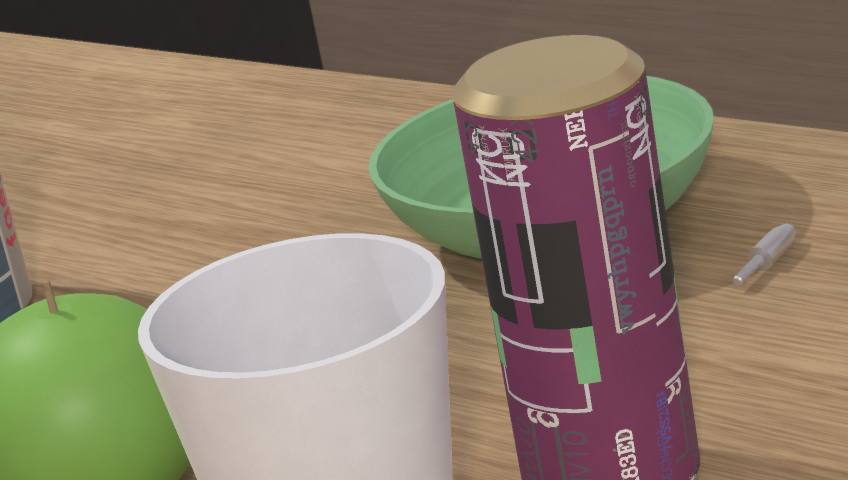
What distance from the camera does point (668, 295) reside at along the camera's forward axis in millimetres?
597

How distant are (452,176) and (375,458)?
0.976 ft

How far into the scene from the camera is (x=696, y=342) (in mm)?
708

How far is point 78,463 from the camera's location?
0.628 m

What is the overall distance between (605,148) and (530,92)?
0.082ft

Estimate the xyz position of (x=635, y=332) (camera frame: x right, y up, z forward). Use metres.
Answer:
(0.058, -0.026, 0.589)

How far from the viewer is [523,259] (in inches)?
22.89

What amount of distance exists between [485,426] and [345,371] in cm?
15.3

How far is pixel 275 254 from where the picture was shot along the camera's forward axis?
606 mm

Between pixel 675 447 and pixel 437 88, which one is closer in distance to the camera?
pixel 675 447

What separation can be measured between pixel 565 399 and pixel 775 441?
0.269 ft

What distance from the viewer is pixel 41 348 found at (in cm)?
63.4

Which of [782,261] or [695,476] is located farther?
[782,261]

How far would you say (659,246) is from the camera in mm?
590

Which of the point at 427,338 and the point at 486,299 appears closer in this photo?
the point at 427,338

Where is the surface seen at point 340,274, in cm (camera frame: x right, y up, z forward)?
(-2.4, -1.0, 60.7)

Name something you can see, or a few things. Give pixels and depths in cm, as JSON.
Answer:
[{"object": "can", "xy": [578, 260], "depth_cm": 57.7}]

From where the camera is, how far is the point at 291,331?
61.2 centimetres
